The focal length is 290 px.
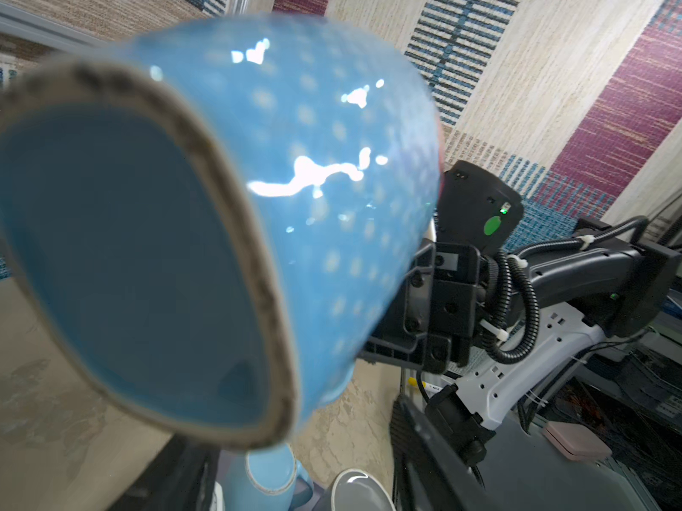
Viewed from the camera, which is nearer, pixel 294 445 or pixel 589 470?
pixel 294 445

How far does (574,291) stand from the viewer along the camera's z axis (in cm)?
34.6

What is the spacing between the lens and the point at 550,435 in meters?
0.73

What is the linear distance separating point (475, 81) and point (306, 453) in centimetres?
71.1

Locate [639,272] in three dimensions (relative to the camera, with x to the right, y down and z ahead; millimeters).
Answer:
(327, 17, 359)

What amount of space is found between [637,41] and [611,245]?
0.42 meters

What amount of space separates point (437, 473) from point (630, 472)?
1.04 meters

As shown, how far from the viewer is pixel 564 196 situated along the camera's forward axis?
638mm

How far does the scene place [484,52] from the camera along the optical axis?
58.8 centimetres

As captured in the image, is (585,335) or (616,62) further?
(616,62)

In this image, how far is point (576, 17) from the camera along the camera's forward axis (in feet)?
1.80

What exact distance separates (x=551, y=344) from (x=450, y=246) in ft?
1.10

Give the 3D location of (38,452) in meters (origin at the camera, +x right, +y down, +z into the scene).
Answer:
(-0.341, 0.208, 0.291)

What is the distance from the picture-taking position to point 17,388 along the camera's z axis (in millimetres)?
324

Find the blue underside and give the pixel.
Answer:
(125, 265)

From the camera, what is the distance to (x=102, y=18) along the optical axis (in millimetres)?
420

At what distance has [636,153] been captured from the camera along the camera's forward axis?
1.956 ft
